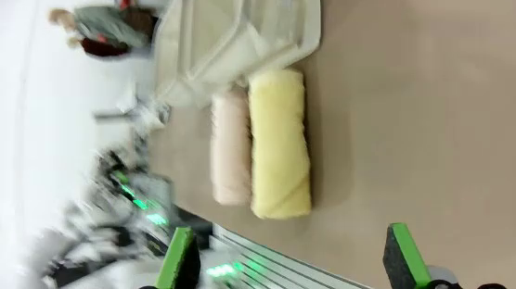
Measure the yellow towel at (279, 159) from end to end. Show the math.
True span: about 20.4 cm
Endpoints: (278, 70), (281, 218)
Span in pixels = sqrt((281 - 278)^2 + (218 - 70)^2) = 148 px
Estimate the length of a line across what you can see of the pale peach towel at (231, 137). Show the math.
True span: about 20.9 cm
Endpoints: (231, 91), (231, 205)
Span in pixels = 205 - 91 = 114 px
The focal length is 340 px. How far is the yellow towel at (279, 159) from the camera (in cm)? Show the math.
Distance = focal length * true span / span in pixels = 340 * 20.4 / 148 = 46.9 cm
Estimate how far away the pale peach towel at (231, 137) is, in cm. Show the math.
Distance = focal length * true span / span in pixels = 340 * 20.9 / 114 = 62.3 cm
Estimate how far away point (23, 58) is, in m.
3.56
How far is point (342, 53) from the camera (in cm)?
43.1
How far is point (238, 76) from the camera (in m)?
0.58
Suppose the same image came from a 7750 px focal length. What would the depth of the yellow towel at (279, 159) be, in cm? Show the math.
Distance = focal length * true span / span in pixels = 7750 * 20.4 / 148 = 1068.2 cm
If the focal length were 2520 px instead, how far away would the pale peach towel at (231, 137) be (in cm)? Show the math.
Distance = focal length * true span / span in pixels = 2520 * 20.9 / 114 = 462.0 cm
